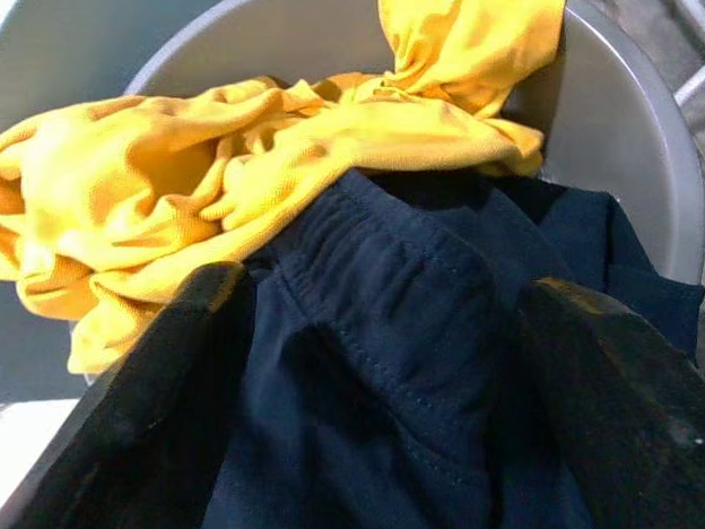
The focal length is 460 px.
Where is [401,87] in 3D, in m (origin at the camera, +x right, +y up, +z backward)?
(0.033, 0.118, -0.307)

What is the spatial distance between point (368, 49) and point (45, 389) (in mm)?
302

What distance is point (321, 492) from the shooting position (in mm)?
101

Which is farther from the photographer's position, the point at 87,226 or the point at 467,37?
the point at 467,37

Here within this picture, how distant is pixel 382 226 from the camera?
0.13 meters

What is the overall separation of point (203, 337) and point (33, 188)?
6.16 inches

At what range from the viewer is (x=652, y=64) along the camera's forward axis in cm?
21.7

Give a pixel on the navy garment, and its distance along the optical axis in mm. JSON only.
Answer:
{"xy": [389, 330], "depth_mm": 110}

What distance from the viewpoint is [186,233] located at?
163 millimetres

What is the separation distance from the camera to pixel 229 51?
0.984 ft

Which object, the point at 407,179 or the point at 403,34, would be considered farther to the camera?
the point at 403,34

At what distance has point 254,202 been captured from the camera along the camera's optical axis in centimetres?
16.0

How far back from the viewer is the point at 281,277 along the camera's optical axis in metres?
0.14

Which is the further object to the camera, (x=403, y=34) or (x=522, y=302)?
(x=403, y=34)

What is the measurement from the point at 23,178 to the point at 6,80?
0.09 meters

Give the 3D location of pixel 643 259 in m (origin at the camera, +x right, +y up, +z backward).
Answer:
(0.128, 0.002, -0.199)

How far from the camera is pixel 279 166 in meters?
0.16

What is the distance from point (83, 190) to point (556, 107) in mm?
253
